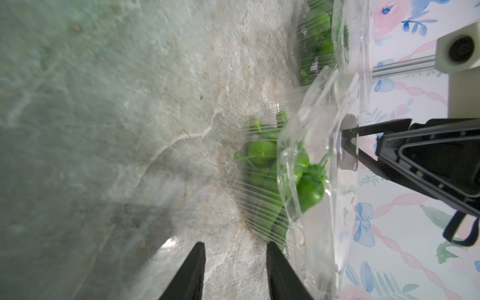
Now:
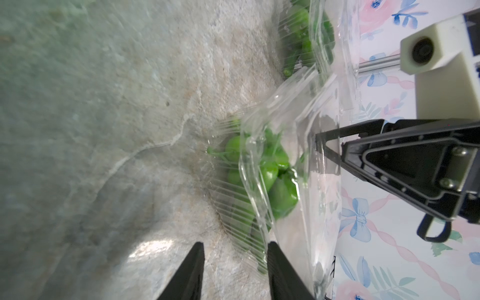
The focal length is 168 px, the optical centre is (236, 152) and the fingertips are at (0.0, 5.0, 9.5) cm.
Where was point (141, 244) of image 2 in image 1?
[173, 231]
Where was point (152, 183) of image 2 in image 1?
[185, 173]
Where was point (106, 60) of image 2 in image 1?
[153, 52]
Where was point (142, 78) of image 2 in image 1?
[182, 71]
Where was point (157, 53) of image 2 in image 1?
[194, 48]
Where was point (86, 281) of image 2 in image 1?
[127, 262]
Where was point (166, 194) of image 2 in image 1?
[196, 184]
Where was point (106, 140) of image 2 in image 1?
[150, 128]
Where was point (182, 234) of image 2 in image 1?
[208, 224]
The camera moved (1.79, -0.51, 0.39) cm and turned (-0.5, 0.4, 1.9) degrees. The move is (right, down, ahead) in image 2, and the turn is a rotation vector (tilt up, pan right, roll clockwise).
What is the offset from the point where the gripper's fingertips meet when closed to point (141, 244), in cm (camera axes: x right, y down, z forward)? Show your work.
Match in image 1: (173, 231)
Lens distortion: small
With the camera's turn undone = (173, 231) rotated by (0.5, -0.4, -1.9) degrees = (175, 231)
Disparity in x = 175 − 141 = 34 px
Pixels from centre = 175 − 236 = -61 px
Depth = (focal length × move right − pixels from centre × move ahead) ÷ disparity = (168 × 1.79 − (-61) × 0.39) ÷ 34 = (300.72 − (-23.79)) ÷ 34 = 324.51 ÷ 34 = 9.5 cm
Right of the camera ≈ -5.4 cm
Down from the camera ≈ 4.9 cm
From the fingertips = (right, down, depth) − fingertips = (-5.4, 4.9, 9.5) − (0.0, 5.0, 9.5) = (-5.4, -0.1, 0.0) cm
Is that point where the fingertips would close? no
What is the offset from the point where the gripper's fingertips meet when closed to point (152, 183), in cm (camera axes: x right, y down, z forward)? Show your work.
Match in image 1: (185, 173)
Lens distortion: small
With the camera's turn undone = (185, 173) rotated by (0.5, -0.4, -1.9) degrees = (184, 173)
Disparity in x = 184 − 152 = 32 px
Pixels from centre = 184 − 236 = -52 px
Depth = (focal length × move right − pixels from centre × move ahead) ÷ disparity = (168 × 1.79 − (-52) × 0.39) ÷ 32 = (300.72 − (-20.28)) ÷ 32 = 321 ÷ 32 = 10.0 cm
Right of the camera = (x − centre x) × depth ÷ focal length = (152 − 236) × 10.0 ÷ 168 = -5.0 cm
Down from the camera = (y − centre y) × depth ÷ focal length = (183 − 152) × 10.0 ÷ 168 = 1.8 cm
From the fingertips = (right, down, depth) − fingertips = (-5.0, 1.8, 10.0) − (0.0, 5.0, 9.5) = (-5.0, -3.2, 0.5) cm
Is that point where the fingertips would close? no
